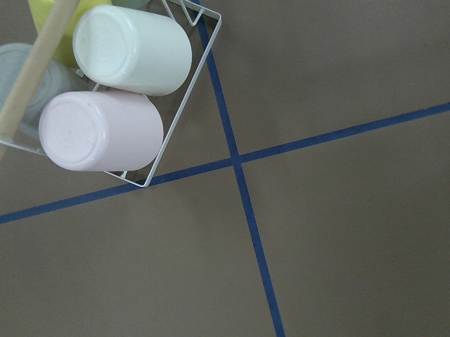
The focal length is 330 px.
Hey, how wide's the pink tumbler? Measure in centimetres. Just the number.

6.2

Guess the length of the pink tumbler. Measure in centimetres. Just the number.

10.0

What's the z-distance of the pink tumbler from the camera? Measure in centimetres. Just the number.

23.4

